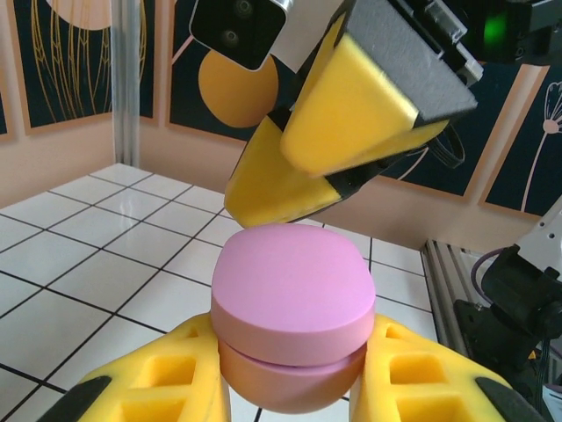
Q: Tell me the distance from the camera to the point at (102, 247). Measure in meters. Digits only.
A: 0.518
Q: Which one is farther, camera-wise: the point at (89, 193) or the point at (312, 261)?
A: point at (89, 193)
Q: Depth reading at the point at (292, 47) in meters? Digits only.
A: 0.183
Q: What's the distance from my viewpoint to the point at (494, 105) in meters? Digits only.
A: 0.627
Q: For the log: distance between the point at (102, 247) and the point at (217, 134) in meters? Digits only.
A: 0.369
